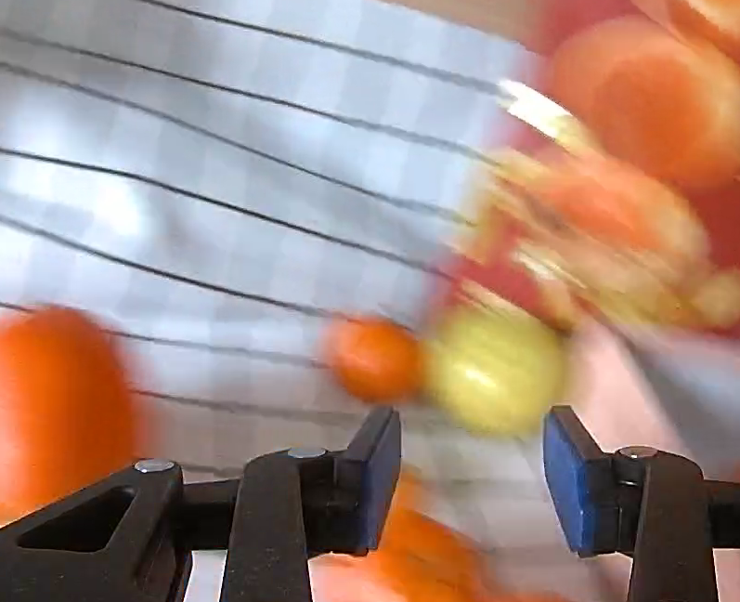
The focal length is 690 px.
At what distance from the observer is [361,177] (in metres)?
0.392

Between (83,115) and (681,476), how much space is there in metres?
0.296

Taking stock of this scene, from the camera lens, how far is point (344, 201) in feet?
1.228

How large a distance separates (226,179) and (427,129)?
12.2 cm

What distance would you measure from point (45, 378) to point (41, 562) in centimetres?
12.8

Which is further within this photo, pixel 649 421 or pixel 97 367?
pixel 649 421

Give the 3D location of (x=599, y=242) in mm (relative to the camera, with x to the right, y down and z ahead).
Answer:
(112, -28, 327)

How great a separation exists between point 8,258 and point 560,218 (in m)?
0.262

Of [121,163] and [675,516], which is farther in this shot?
[121,163]

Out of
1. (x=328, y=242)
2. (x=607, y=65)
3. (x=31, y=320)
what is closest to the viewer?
(x=31, y=320)

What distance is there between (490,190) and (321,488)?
10.50 inches

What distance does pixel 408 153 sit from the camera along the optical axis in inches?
15.32

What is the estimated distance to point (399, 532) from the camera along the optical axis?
208mm

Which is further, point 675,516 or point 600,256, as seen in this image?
point 600,256

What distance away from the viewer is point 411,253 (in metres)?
0.388

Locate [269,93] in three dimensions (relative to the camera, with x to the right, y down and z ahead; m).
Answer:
(-0.056, -0.110, 0.361)

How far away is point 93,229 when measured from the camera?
0.973 ft

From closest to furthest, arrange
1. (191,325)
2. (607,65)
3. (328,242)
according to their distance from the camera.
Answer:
1. (607,65)
2. (191,325)
3. (328,242)

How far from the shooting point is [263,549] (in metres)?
0.077

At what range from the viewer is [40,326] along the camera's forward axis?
19.6 centimetres

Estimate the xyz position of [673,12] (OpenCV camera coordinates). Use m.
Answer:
(0.138, -0.133, 0.279)

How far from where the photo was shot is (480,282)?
36.3 cm

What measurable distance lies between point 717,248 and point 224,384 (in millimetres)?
248
